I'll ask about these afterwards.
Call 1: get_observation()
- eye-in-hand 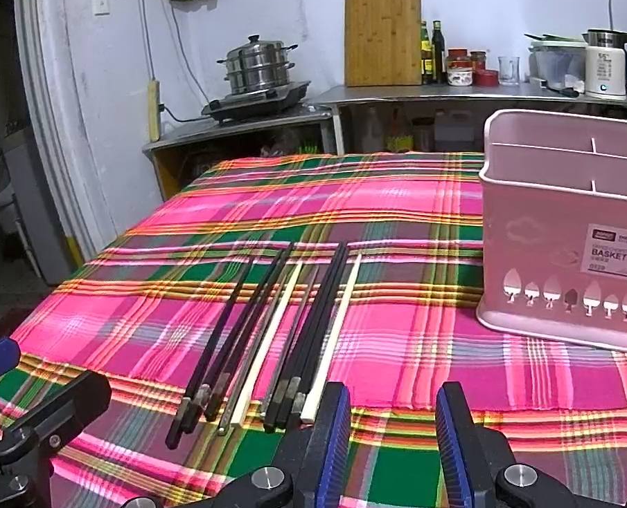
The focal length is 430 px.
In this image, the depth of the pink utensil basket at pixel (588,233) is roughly 0.7 ft.
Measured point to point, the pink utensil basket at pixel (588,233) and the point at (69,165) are 4.8 ft apart.
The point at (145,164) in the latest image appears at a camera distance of 5.0 ft.
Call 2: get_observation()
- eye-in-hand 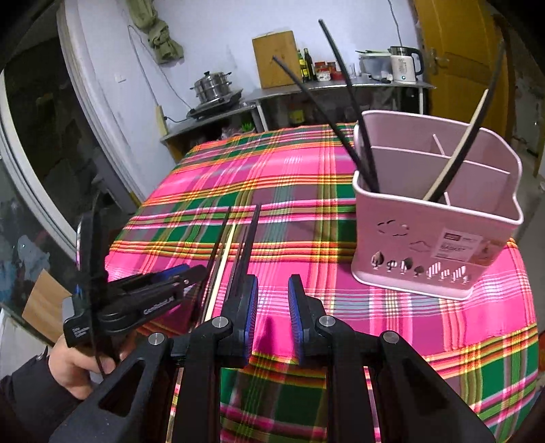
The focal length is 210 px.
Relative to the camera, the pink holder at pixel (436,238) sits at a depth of 0.4 ft.
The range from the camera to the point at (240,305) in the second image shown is 0.3 ft.
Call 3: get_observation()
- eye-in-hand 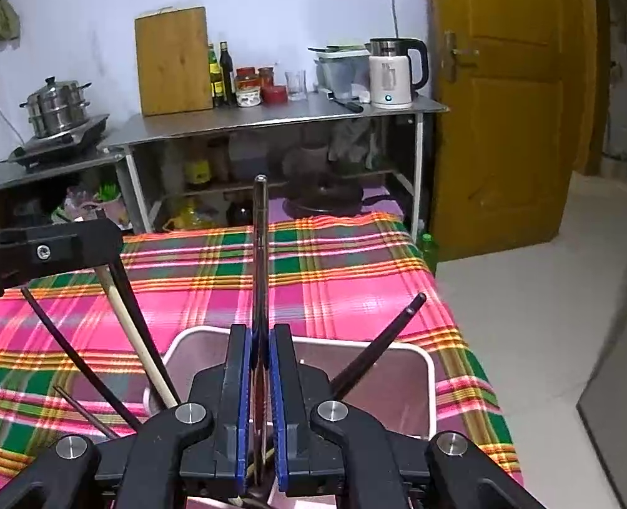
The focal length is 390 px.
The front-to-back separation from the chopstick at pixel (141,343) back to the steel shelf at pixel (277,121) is 3.3 ft.
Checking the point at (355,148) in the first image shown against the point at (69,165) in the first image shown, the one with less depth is the point at (69,165) in the first image shown.
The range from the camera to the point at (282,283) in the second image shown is 0.7 ft.
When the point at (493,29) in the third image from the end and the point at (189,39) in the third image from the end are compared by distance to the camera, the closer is the point at (493,29) in the third image from the end.
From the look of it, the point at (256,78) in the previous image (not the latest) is 4.3 ft from the camera.
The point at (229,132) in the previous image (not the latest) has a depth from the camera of 4.1 ft.
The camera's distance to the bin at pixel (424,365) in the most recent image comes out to 0.6 ft.
